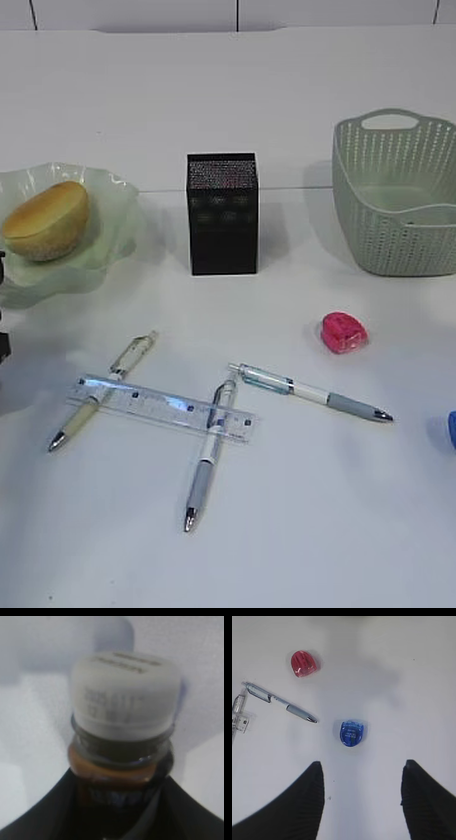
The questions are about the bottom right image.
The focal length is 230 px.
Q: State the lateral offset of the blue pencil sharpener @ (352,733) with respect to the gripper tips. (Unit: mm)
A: Left: 11 mm
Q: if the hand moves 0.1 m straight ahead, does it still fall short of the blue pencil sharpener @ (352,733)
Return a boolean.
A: True
